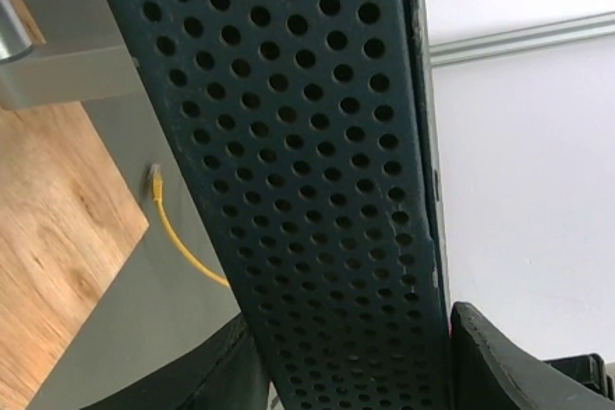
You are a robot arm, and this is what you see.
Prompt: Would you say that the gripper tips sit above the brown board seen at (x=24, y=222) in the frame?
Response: No.

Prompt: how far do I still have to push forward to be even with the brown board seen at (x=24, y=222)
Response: 177 mm from the fingertips.

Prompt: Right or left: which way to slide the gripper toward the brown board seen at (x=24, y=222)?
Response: The answer is left.

